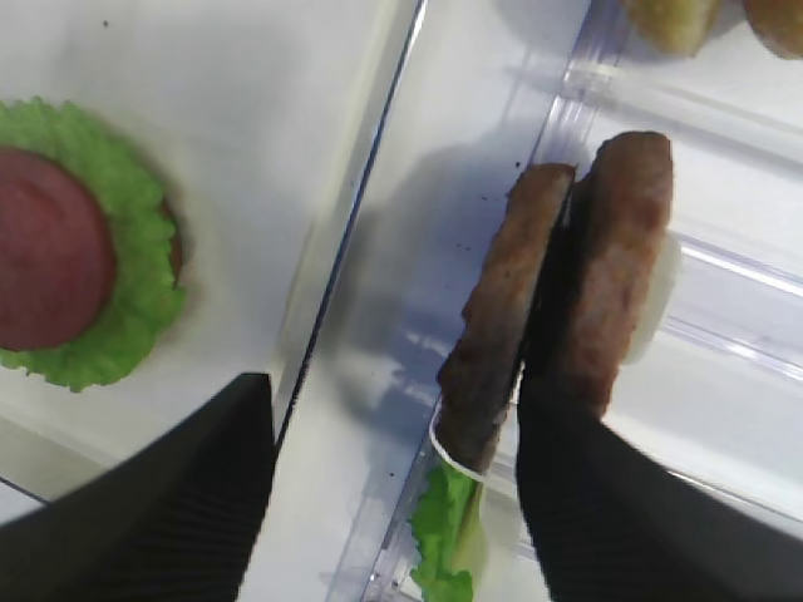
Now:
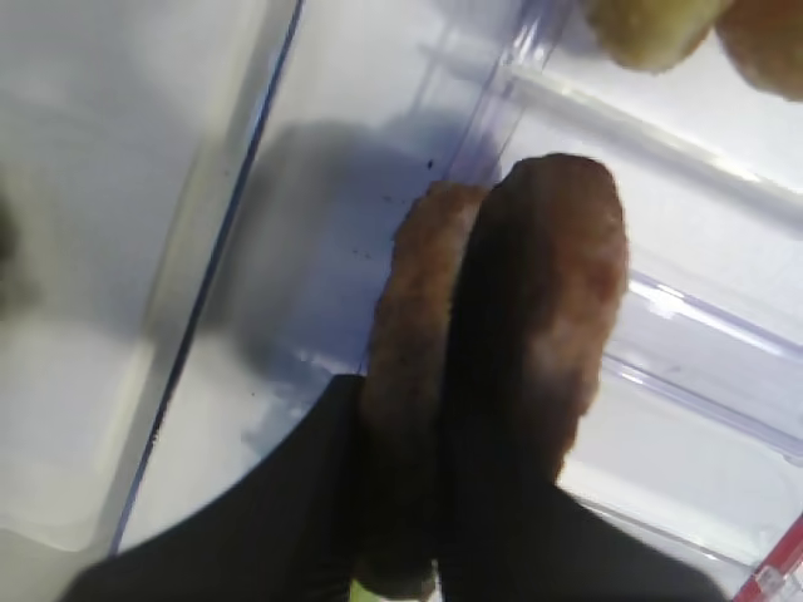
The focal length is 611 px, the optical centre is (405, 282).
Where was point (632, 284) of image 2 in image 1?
[711, 259]
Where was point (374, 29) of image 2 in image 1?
[466, 58]
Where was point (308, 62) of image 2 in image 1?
[414, 90]
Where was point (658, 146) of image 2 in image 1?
[722, 132]
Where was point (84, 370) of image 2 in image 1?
[240, 356]
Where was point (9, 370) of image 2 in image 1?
[182, 357]
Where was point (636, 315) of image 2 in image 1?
[718, 289]
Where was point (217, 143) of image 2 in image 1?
[344, 161]
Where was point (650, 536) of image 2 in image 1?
[755, 514]
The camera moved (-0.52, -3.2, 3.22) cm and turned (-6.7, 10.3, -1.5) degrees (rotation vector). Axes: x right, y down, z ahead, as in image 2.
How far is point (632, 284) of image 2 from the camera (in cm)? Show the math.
Same point in image 1: (711, 259)
Lens distortion: small
Corrected for the turn = (711, 259) rotated by (6.7, -10.3, 1.5) degrees = (587, 197)
Shift in y = 197 - 284 = -87 px
Pixels from centre = 197 - 282 = -85 px
Depth = (focal length * move down - pixels from centre * move ahead) / shift = (611 * (-3.2) - (-85) * 3.22) / (-87) = (-1955.2 - (-273.7)) / (-87) = -1681.5 / (-87) = 19.3 cm
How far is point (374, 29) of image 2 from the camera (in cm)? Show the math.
Same point in image 1: (466, 58)
Lens distortion: small
Corrected for the turn = (466, 58) rotated by (6.7, -10.3, 1.5) degrees = (363, -26)
Shift in y = -26 - 29 = -55 px
Pixels from centre = -26 - 282 = -308 px
Depth = (focal length * move down - pixels from centre * move ahead) / shift = (611 * (-3.2) - (-308) * 3.22) / (-55) = (-1955.2 - (-991.76)) / (-55) = -963.44 / (-55) = 17.5 cm
